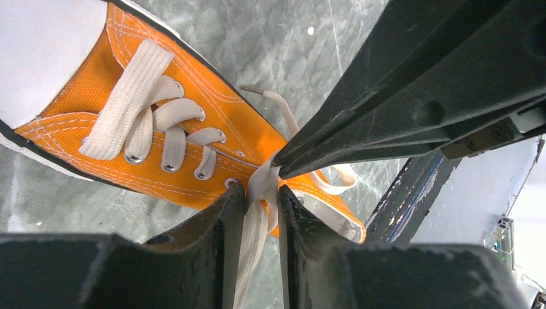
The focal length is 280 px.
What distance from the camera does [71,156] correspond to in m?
0.118

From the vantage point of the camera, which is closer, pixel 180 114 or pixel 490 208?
pixel 180 114

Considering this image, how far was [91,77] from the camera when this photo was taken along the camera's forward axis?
112mm

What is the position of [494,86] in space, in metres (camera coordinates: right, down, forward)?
(0.056, -0.017, 0.069)

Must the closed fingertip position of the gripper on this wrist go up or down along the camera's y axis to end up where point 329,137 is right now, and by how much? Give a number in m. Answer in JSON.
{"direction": "up", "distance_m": 0.026}

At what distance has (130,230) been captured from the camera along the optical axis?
17.8 centimetres

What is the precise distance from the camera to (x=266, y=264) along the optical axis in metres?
0.255

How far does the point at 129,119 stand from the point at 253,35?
122mm

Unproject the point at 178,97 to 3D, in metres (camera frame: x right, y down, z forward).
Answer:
(-0.046, -0.029, 0.135)

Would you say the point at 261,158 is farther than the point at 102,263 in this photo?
Yes

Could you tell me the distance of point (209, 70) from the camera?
0.511ft

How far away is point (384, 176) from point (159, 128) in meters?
0.287

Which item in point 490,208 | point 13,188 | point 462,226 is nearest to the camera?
point 13,188

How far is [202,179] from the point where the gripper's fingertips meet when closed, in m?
0.031

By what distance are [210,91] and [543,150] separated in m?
1.079

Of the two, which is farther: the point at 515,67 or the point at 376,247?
the point at 515,67

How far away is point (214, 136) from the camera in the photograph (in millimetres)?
143

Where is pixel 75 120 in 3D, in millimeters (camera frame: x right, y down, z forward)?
(-79, -14, 110)

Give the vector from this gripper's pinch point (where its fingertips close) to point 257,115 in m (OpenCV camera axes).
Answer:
(-0.004, -0.043, 0.028)

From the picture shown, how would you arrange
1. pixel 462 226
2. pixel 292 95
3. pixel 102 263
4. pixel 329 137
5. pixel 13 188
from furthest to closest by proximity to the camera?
pixel 462 226
pixel 292 95
pixel 13 188
pixel 329 137
pixel 102 263

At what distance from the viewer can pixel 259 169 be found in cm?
14.9

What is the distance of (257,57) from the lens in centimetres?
20.5

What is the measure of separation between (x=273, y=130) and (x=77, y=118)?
0.109 metres

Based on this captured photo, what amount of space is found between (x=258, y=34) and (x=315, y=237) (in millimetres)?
166

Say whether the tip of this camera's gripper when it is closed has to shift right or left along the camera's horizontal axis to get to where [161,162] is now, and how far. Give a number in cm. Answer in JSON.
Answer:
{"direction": "left", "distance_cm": 4.8}

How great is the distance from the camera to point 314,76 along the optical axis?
0.240m
